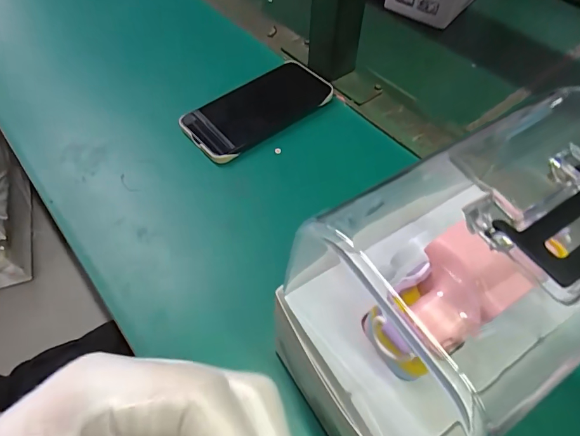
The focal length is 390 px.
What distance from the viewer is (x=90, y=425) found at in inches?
4.43

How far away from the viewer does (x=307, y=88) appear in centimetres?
43.7

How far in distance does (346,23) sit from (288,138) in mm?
130

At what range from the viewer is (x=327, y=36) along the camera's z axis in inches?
16.30

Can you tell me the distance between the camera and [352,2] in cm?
38.3

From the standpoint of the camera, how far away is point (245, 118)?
417 mm

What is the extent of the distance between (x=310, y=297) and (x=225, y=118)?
27.7 centimetres

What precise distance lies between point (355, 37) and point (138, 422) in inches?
16.23

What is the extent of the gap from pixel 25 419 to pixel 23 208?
131.4 cm

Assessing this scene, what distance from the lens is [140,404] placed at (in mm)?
109

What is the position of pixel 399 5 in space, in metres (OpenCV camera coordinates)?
(0.155, -0.300, 0.557)

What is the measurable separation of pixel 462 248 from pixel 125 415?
5.20 inches

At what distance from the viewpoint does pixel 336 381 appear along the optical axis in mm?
174

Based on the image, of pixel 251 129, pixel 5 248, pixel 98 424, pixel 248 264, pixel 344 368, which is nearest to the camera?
pixel 98 424

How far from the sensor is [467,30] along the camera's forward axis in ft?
1.926

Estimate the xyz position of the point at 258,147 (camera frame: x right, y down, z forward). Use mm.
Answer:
(-32, -72, 400)

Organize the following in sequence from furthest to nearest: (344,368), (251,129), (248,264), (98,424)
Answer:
1. (248,264)
2. (251,129)
3. (344,368)
4. (98,424)

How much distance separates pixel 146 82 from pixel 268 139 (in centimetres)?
82.8

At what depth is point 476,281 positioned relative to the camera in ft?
0.505

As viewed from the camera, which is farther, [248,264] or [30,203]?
[30,203]

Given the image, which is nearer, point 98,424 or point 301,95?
point 98,424

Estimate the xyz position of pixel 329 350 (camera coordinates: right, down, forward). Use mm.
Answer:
(18, 61, 181)

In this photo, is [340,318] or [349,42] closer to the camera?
[340,318]
